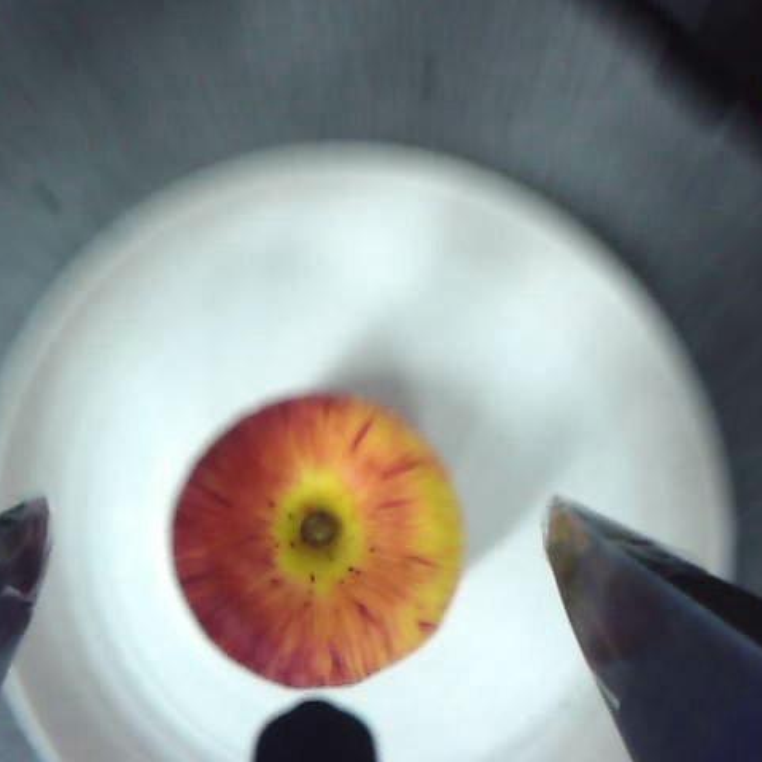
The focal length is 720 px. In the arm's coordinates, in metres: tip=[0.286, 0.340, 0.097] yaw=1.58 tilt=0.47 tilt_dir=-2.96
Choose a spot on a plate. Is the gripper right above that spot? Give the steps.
Plate: at (395, 276)
Where the gripper would land: (309, 508)
Gap right in the picture ≈ 0.021 m
Gap up in the picture ≈ 0.063 m
Picture right, in the arm's axes = (cos(yaw), sin(yaw)) = (cos(1.58), sin(1.58)) = (-0.009, 1.000)
Picture up, in the arm's axes = (-sin(yaw), cos(yaw)) = (-1.000, -0.009)
Move = gap right × picture right + gap up × picture up = 0.021 × (-0.009, 1.000) + 0.063 × (-1.000, -0.009) = (-0.063, 0.020) m
Target = tip + move = (0.286, 0.340) + (-0.063, 0.020) = (0.223, 0.360) m
Distance to move = √((-0.063)² + 0.020²) = 0.066 m
Lined up (within 0.02 m)? 0.066 ≥ 0.02, so no
